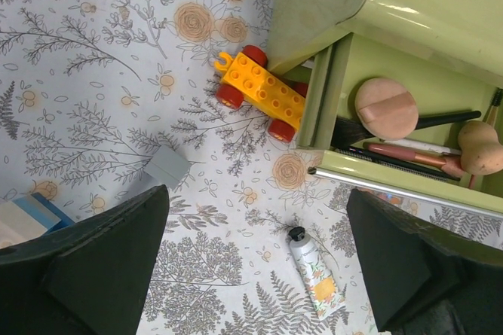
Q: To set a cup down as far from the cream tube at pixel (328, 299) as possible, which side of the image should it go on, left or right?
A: left
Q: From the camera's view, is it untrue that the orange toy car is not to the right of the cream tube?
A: no
